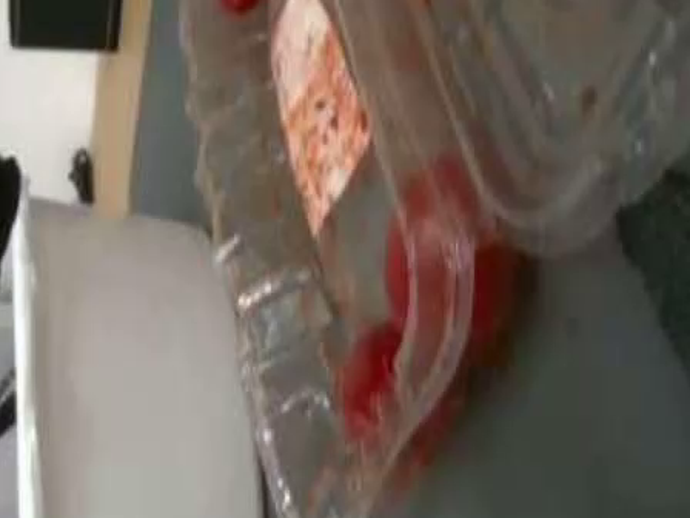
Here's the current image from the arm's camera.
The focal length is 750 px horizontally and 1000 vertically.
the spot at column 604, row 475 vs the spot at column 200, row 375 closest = the spot at column 604, row 475
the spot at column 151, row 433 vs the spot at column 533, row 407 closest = the spot at column 533, row 407
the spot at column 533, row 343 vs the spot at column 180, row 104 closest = the spot at column 533, row 343
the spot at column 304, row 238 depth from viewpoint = 23 centimeters
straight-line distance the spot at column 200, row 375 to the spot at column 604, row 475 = 18 centimeters
